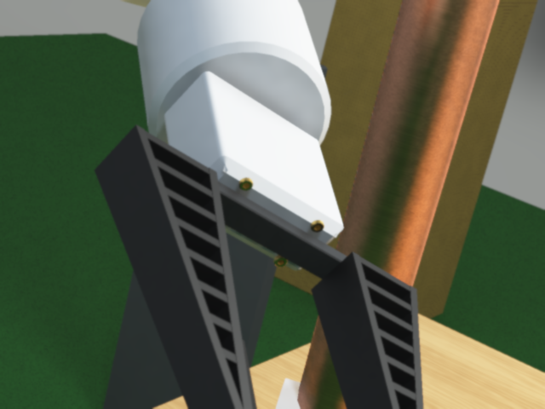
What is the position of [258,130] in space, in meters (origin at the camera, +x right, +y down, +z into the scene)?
(-0.005, -0.027, 0.465)

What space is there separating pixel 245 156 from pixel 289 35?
6.9 centimetres

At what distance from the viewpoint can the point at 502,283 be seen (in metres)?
4.454

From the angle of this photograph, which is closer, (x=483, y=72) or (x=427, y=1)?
(x=427, y=1)

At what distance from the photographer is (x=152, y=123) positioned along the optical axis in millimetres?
488

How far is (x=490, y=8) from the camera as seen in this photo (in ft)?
2.035

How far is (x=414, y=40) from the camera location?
2.055 feet

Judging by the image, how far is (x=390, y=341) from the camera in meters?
0.431

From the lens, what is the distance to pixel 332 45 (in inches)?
147.87

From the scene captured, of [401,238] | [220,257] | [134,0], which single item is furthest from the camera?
[401,238]

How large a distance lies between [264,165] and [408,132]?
211mm

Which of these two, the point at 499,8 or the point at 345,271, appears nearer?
the point at 345,271

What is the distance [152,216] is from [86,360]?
2.816 m

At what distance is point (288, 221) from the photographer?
17.71 inches

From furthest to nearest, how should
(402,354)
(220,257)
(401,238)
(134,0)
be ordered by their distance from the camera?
(401,238)
(134,0)
(402,354)
(220,257)

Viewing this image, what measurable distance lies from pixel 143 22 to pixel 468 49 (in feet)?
0.598

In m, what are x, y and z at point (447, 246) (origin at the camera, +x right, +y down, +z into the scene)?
(0.533, 0.128, 3.853)

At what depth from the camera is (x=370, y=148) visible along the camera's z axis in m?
0.662

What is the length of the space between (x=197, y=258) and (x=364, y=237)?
1.003 feet

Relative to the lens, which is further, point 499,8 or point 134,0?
point 499,8

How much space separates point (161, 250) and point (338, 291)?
0.093m

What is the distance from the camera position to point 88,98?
5.458 m

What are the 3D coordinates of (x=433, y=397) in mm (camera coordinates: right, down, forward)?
(162, 194, 1275)
